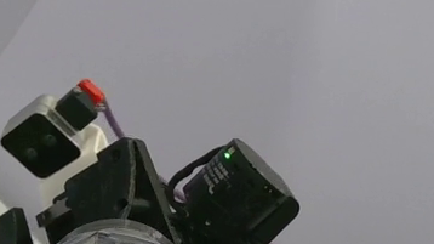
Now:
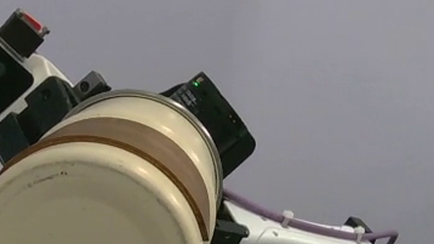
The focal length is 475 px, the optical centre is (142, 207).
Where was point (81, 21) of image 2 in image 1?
[140, 68]
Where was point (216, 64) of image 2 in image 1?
[267, 115]
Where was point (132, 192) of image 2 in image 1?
moved
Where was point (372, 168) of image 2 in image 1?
[427, 227]
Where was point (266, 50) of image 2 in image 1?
[318, 103]
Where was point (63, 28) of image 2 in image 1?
[123, 74]
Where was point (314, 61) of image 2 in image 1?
[368, 116]
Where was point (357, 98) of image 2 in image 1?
[412, 156]
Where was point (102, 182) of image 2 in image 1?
moved
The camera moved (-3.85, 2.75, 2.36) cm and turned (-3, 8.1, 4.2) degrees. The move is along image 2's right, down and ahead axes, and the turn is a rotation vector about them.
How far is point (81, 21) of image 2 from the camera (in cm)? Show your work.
Same point in image 1: (140, 68)
Lens distortion: small
Without the rotation = (140, 68) rotated by (3, -8.1, -4.2) degrees = (60, 42)
Shift in x = 60 - 81 = -21 px
Pixels from centre = 60 - 142 = -82 px
Depth = (focal length * move right - pixels from centre * move ahead) / shift = (475 * (-3.85) - (-82) * 2.36) / (-21) = (-1828.75 - (-193.52)) / (-21) = -1635.23 / (-21) = 77.9 cm
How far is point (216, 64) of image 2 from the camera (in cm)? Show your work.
Same point in image 1: (267, 115)
Lens distortion: small
Without the rotation = (267, 115) rotated by (3, -8.1, -4.2) degrees = (191, 85)
Shift in x = 191 - 216 = -25 px
Pixels from centre = 191 - 142 = 49 px
Depth = (focal length * move right - pixels from centre * move ahead) / shift = (475 * (-3.85) - 49 * 2.36) / (-25) = (-1828.75 - 115.64) / (-25) = -1944.39 / (-25) = 77.8 cm
